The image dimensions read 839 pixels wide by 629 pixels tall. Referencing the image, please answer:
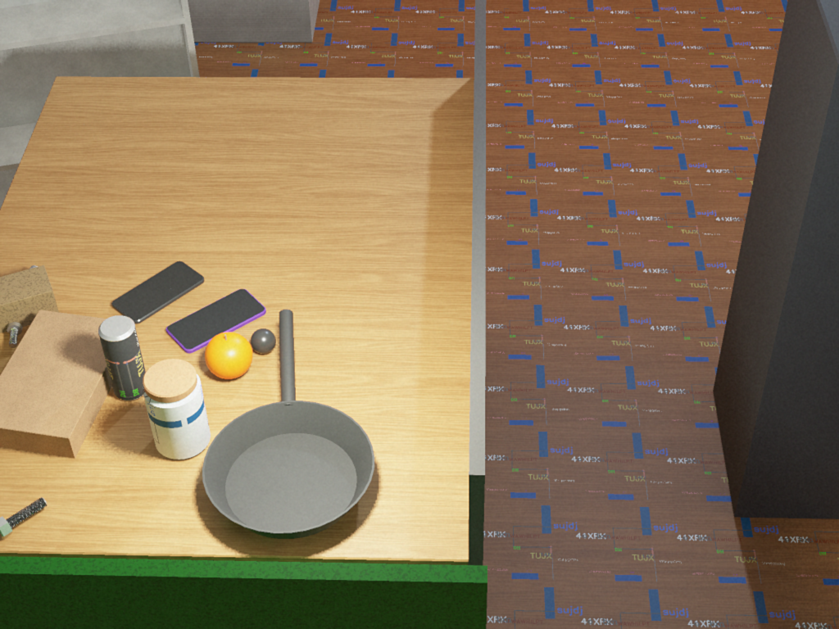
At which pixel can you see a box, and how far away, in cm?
[53, 385], 197.2 cm

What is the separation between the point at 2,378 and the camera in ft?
6.509

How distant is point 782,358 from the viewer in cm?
236.4

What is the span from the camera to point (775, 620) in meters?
2.506

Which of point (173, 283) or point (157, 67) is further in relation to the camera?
point (157, 67)

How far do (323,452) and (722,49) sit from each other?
2.468m

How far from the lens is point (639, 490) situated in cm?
273.8

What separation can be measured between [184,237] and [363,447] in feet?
1.976

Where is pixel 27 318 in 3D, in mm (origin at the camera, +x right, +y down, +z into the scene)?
(-625, 6, 2121)

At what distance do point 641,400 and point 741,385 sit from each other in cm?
33.5

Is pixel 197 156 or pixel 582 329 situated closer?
pixel 197 156

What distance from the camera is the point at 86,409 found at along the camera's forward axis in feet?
6.379

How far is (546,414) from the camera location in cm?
289.7

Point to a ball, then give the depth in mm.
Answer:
(263, 341), 2047 mm

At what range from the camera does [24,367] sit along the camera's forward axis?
200.1 centimetres

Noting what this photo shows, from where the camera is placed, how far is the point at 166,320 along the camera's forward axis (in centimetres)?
213.4

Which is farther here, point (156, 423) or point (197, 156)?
point (197, 156)

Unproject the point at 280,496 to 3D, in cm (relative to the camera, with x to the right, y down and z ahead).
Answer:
(-19.4, 25.5, 186.3)

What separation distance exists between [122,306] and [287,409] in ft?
1.263
